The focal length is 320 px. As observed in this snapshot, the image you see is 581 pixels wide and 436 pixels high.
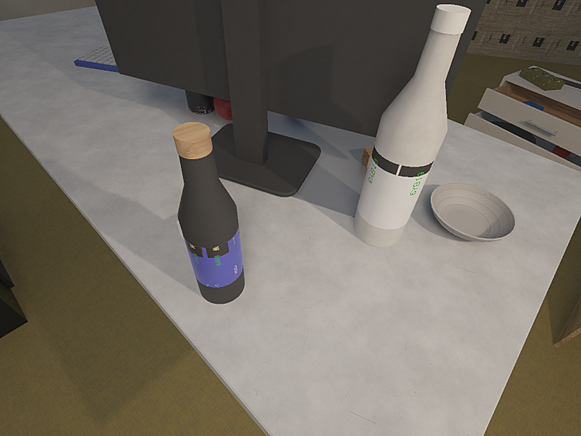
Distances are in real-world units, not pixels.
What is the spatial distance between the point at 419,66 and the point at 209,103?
0.515 meters

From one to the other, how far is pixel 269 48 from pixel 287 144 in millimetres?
205

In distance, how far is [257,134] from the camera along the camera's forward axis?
0.552 m

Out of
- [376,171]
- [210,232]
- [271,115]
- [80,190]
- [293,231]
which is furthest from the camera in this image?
[271,115]

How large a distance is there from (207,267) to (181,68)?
383 mm

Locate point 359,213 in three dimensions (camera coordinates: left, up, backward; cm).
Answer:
(-10.2, 0.7, -47.5)

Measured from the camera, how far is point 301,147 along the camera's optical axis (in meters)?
0.642

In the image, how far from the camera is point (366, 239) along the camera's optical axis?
486mm

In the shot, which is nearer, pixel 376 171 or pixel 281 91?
pixel 376 171

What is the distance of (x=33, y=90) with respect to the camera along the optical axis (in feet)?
2.581

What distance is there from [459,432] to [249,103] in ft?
1.644

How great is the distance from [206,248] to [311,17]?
0.328 meters

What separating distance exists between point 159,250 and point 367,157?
40.1 cm

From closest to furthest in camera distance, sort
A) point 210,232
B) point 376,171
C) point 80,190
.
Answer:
point 210,232
point 376,171
point 80,190

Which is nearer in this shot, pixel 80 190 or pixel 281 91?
pixel 281 91

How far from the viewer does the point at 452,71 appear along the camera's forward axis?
0.400m

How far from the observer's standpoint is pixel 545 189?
1.975ft

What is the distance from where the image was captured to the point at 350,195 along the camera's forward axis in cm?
56.5

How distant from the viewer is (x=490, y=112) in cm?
160.8

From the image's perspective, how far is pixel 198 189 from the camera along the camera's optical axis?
0.291 meters

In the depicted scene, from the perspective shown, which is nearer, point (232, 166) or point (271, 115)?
point (232, 166)

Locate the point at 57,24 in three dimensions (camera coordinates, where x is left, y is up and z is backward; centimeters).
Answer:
(81.6, 67.7, -112.8)

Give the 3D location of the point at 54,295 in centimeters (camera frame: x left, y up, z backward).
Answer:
(98.8, -32.4, -135.3)
